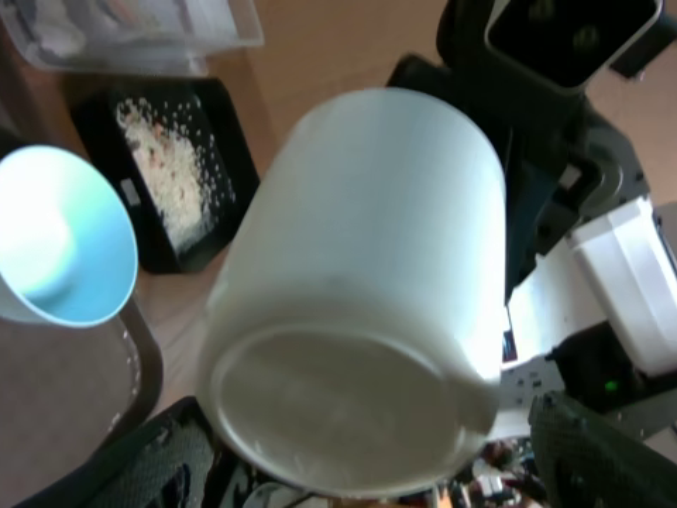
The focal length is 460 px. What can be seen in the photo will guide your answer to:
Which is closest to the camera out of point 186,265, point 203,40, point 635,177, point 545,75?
point 545,75

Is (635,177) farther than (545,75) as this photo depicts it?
Yes

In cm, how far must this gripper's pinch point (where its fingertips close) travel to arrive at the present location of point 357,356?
2.8

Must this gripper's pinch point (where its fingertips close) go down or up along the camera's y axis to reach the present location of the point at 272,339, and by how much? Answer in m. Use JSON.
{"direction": "up", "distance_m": 0.020}

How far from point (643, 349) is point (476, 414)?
32.4cm

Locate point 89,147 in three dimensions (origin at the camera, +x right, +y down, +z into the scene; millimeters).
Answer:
(-217, -93, 413)

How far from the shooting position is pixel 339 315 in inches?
2.77

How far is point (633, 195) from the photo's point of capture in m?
0.260

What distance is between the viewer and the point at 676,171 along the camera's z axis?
80.1cm

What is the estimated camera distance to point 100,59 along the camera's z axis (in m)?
0.440

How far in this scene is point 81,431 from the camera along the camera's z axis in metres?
0.341

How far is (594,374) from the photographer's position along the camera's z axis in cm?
37.4

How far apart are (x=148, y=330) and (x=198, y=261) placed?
10.4 centimetres

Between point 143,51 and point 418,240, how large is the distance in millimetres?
503

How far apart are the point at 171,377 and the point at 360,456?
1.324 ft

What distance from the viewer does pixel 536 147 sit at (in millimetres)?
163

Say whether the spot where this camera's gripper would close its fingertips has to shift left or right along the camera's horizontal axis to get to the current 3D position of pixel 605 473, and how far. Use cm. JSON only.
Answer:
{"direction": "right", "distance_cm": 3.5}

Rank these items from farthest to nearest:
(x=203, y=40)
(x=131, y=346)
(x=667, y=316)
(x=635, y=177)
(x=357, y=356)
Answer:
1. (x=203, y=40)
2. (x=131, y=346)
3. (x=667, y=316)
4. (x=635, y=177)
5. (x=357, y=356)

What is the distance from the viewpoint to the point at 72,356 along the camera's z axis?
0.350 m

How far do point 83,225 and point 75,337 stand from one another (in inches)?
3.37

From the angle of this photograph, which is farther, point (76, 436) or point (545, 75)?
point (76, 436)

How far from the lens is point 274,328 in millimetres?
73

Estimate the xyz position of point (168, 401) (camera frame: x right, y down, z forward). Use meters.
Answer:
(-0.157, 0.137, 0.435)

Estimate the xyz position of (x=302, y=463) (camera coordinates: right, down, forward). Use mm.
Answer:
(-7, 43, 94)

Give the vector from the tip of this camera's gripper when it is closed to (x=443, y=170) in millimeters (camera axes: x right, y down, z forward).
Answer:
(18, -53, 7)

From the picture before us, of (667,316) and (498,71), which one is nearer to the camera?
(498,71)
